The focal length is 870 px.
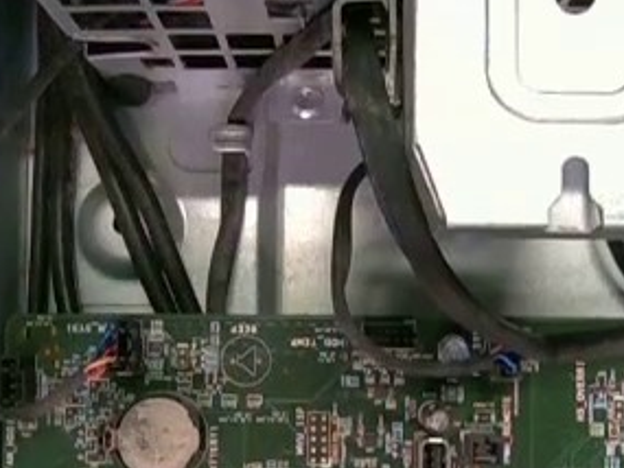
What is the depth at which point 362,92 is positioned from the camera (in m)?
0.145

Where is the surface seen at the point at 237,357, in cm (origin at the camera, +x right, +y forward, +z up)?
(-1.8, 21.0, -3.0)

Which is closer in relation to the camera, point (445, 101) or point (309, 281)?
point (445, 101)

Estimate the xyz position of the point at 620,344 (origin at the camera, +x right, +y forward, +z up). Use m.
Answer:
(0.072, 0.199, -0.026)

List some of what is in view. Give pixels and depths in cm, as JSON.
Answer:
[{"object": "coin battery", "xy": [158, 440], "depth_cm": 20.2}, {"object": "metal drive cage", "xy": [579, 25], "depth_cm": 13.4}]

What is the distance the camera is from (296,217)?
0.752ft

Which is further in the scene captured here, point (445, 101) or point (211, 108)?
point (211, 108)

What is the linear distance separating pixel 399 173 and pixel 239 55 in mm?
90

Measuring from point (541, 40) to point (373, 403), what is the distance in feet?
0.339

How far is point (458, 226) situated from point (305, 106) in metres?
0.107

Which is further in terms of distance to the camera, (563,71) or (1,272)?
(1,272)

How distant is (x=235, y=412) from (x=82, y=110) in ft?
0.284

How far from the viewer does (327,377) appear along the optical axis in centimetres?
20.9

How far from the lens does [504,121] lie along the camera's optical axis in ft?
0.433

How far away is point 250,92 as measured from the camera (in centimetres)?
22.4

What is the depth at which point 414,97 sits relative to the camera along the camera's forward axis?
134mm

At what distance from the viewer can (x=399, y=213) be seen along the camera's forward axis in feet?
0.466

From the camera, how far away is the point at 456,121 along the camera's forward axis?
0.132 meters
